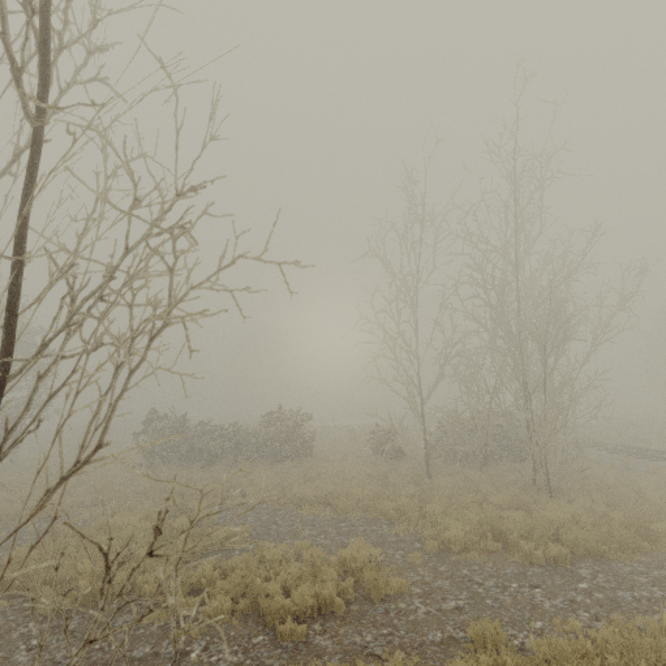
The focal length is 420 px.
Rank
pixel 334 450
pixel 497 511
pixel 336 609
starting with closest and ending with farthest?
pixel 336 609 → pixel 497 511 → pixel 334 450

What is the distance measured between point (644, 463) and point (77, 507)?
2545cm

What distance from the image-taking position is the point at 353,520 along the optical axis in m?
14.0

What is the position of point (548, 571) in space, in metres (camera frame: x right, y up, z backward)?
(5.02, -5.57, -9.50)

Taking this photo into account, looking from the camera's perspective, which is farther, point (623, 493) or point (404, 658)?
point (623, 493)

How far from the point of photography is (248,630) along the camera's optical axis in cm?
760

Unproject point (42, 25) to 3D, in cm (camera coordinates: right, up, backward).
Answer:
(-246, 261, -365)

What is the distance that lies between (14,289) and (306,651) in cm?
692

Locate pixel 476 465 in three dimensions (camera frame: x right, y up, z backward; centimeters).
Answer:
(686, -636, -1959)

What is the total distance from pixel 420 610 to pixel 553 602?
267 cm

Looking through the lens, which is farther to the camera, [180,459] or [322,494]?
[180,459]

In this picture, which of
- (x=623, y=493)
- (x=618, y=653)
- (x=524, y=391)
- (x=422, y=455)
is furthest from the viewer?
(x=422, y=455)

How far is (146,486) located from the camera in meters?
19.5

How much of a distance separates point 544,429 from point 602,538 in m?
4.79

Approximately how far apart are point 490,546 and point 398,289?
12.2 m

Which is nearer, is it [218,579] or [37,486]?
[218,579]

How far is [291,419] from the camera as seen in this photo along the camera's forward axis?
25.2 meters

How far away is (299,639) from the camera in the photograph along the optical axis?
23.6ft

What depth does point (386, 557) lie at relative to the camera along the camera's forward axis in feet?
35.3

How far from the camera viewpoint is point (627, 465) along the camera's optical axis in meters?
19.3

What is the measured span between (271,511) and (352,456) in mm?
10360

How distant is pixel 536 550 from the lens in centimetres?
1060

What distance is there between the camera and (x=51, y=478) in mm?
22521
